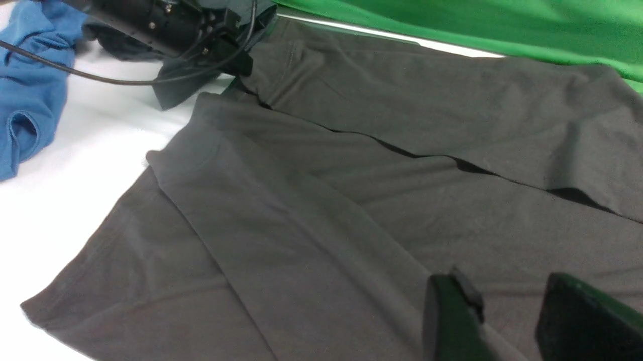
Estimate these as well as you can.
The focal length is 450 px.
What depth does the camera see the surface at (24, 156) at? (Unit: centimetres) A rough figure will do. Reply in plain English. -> The depth of the surface at (24, 156) is 50 cm.
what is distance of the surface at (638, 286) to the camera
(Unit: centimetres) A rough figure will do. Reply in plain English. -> In this image, the depth of the surface at (638, 286) is roughly 38 cm.
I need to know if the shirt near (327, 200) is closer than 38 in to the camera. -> Yes
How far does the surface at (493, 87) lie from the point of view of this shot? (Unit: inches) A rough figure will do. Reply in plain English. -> Measured from the camera, the surface at (493, 87) is 20 in away.
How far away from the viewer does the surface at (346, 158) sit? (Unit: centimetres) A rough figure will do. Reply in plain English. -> In this image, the depth of the surface at (346, 158) is roughly 48 cm.
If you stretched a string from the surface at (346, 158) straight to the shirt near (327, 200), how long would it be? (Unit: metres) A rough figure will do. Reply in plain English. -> The 3D distance between the surface at (346, 158) and the shirt near (327, 200) comes to 0.05 m.
